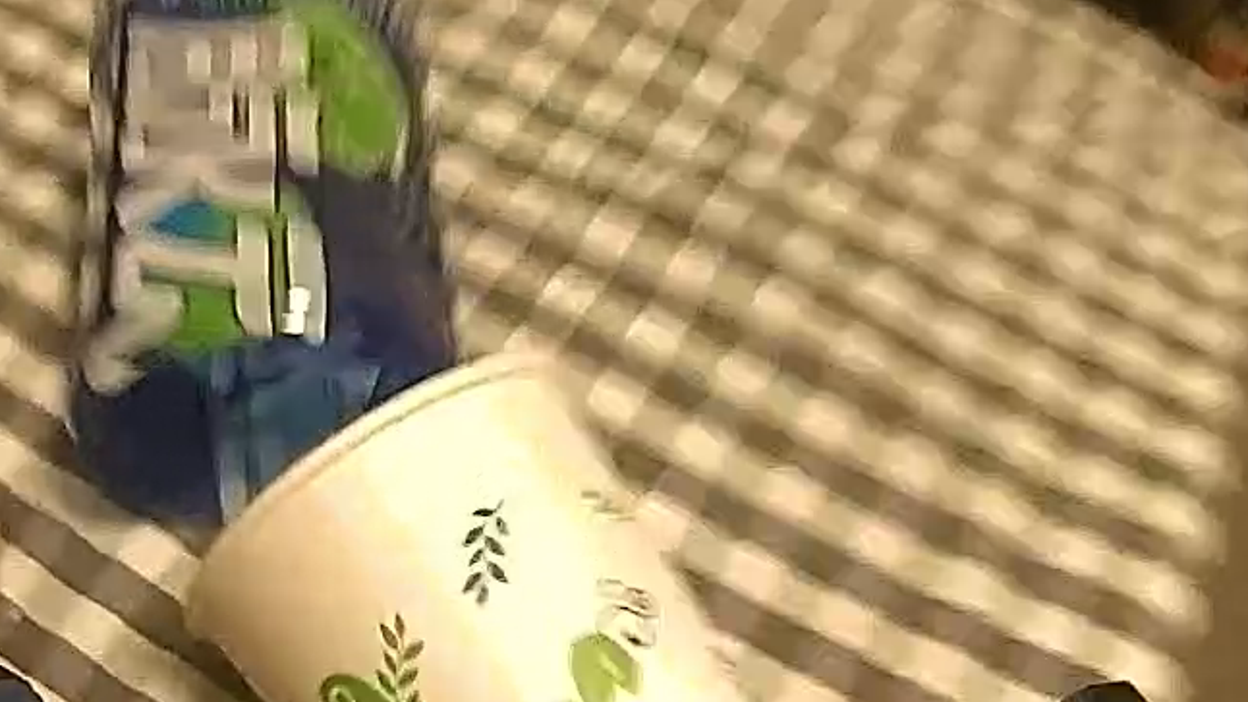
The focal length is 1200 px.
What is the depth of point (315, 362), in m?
0.175
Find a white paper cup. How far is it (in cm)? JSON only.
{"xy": [449, 604], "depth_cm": 14.8}
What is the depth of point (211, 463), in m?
0.191
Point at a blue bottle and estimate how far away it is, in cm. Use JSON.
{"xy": [265, 289], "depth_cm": 17.1}
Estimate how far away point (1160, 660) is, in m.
0.210
